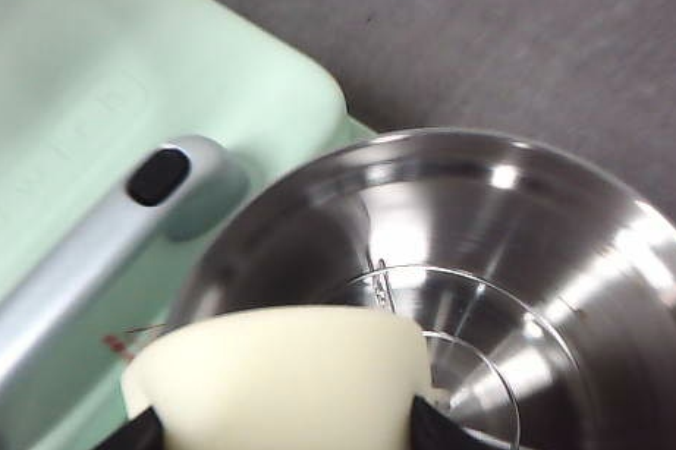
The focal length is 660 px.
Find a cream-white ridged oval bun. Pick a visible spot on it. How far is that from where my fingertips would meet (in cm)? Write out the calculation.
Where the fingertips would meet: at (291, 421), depth ≈ 12.3 cm
Cream-white ridged oval bun: at (282, 403), depth ≈ 10.6 cm
Ahead = object depth - fingertip depth = 10.6 - 12.3 = -1.7 cm
Right of the fingertips ≈ -0.2 cm
Down from the fingertips ≈ -0.7 cm
Distance = √(ahead² + right² + down²) = √((-1.7)² + (-0.2)² + (-0.7)²) = 1.8 cm
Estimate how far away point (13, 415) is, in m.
0.221
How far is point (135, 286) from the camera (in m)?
0.238
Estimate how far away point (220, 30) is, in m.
0.284
